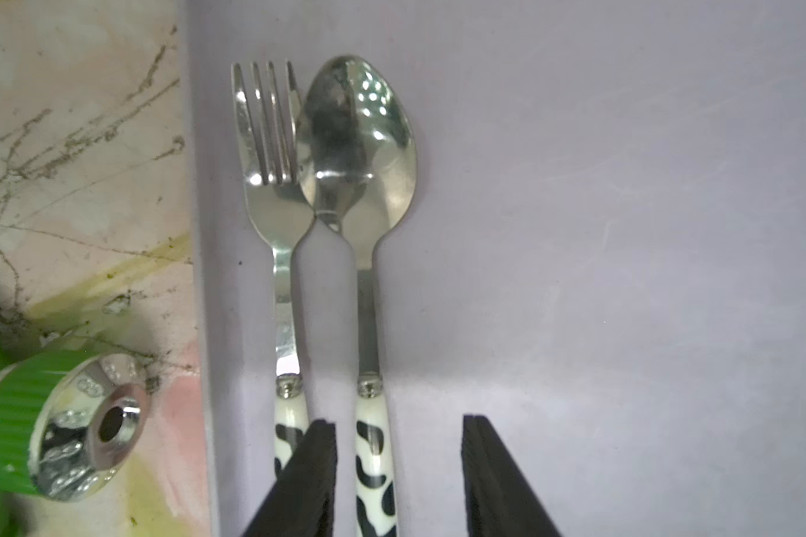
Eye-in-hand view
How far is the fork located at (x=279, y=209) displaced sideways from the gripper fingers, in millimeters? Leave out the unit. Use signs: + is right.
-41

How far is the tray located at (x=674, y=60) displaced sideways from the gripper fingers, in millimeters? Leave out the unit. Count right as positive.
+91

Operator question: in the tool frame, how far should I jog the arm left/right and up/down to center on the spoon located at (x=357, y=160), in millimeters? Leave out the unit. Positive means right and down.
-13, -48

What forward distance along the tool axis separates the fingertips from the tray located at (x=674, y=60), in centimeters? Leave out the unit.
7.7

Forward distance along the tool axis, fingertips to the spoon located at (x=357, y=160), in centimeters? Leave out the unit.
5.3

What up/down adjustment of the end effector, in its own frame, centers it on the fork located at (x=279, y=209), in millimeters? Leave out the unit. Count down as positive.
-30

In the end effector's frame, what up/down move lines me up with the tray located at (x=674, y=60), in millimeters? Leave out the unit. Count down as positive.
-73

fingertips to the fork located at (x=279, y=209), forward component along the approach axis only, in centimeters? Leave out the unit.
5.8

